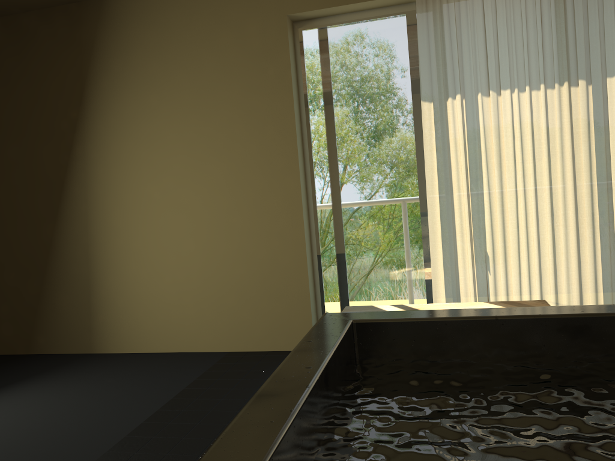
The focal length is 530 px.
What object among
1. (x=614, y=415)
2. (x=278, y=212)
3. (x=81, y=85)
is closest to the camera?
(x=614, y=415)

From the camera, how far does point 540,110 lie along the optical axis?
3.24 meters

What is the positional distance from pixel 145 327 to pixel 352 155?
2010mm

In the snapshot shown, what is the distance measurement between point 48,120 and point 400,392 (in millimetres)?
3841

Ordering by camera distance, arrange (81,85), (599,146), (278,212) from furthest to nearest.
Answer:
(81,85) > (278,212) > (599,146)

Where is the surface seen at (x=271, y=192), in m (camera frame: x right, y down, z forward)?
(-0.25, -0.21, 3.72)

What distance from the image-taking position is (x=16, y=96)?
4141 mm

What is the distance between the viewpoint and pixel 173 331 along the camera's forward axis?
3.96 meters

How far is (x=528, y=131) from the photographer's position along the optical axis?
3279 millimetres

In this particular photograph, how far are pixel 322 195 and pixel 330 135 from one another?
424 mm

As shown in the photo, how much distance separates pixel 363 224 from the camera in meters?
3.75

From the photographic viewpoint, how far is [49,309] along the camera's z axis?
4.20 meters

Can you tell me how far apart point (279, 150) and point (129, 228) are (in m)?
1.30

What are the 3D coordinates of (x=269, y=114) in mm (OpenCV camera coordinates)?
(-264, -743, 3682)

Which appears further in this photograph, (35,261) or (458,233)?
(35,261)

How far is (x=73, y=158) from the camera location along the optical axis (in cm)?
406

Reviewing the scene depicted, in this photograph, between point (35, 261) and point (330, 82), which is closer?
point (330, 82)

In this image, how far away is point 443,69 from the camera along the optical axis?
335 centimetres

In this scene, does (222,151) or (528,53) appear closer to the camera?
(528,53)

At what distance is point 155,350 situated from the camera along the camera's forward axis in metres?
4.01

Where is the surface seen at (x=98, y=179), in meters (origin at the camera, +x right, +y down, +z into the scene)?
(-1.58, -0.33, 4.02)

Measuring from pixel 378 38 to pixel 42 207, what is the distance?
2.84 metres

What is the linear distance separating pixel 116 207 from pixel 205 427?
2.03 metres
